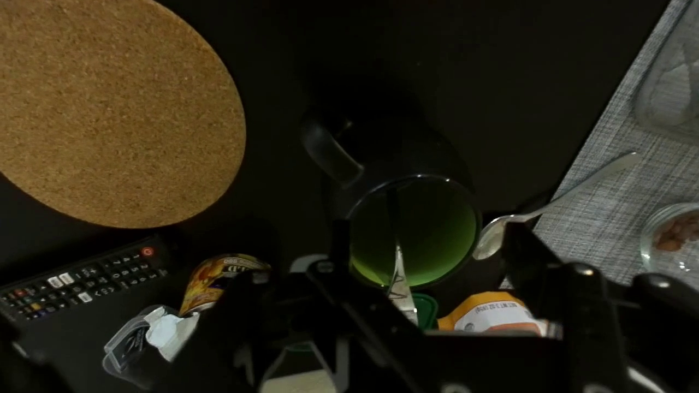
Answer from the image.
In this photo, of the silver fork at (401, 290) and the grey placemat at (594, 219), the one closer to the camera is the silver fork.
